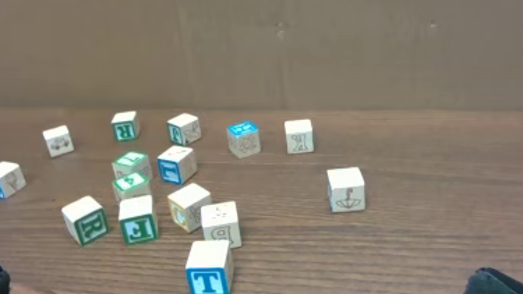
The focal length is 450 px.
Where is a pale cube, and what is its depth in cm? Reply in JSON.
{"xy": [343, 179], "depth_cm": 41.1}
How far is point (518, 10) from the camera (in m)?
0.51
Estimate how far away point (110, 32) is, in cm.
69.1
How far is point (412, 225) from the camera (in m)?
0.39
